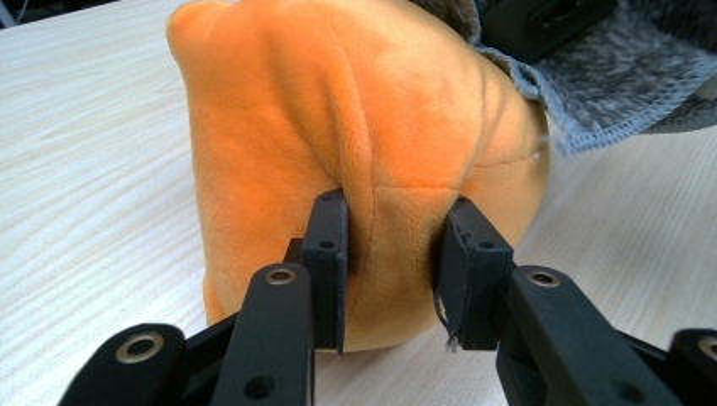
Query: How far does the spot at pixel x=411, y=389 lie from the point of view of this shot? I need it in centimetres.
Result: Estimated at 13.7 centimetres.
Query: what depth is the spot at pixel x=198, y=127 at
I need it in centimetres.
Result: Estimated at 11.8 centimetres.
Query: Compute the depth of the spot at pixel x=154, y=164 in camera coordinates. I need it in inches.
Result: Close to 8.2 inches.
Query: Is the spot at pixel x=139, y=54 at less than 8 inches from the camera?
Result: no
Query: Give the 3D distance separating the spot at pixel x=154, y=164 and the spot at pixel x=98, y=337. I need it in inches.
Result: 3.9 inches
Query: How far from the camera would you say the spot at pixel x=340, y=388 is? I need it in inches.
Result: The depth is 5.4 inches.
